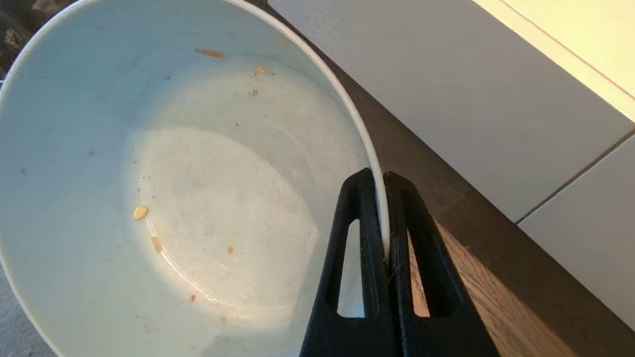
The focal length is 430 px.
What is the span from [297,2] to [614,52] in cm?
48.3

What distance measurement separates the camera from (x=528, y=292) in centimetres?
67.2

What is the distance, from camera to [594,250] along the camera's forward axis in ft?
1.615

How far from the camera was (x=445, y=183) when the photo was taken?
2.474 ft

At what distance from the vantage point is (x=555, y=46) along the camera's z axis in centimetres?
37.2

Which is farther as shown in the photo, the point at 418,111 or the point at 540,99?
the point at 418,111

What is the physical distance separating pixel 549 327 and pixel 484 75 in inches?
17.49

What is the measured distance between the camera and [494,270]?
0.689 metres

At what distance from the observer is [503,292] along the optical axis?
67.5 centimetres

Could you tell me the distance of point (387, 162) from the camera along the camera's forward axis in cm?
77.4

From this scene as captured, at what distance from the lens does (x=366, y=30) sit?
58.7 centimetres

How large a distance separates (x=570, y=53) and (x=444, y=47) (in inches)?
5.41

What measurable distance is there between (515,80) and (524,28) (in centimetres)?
5.5

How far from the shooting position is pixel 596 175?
0.412m

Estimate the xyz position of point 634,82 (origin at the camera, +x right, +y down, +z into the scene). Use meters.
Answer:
(0.272, -0.083, 0.353)

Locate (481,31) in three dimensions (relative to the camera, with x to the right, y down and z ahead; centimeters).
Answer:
(16.0, -14.3, 41.4)

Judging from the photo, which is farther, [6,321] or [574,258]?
[6,321]

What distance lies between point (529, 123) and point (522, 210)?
164 millimetres

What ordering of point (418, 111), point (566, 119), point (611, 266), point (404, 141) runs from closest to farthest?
point (566, 119) → point (611, 266) → point (418, 111) → point (404, 141)

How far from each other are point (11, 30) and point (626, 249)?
828mm

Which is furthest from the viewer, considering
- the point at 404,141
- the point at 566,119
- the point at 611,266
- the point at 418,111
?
the point at 404,141

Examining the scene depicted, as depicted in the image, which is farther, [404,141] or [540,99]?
[404,141]

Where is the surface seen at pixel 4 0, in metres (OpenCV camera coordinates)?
(-0.421, -0.239, 0.616)
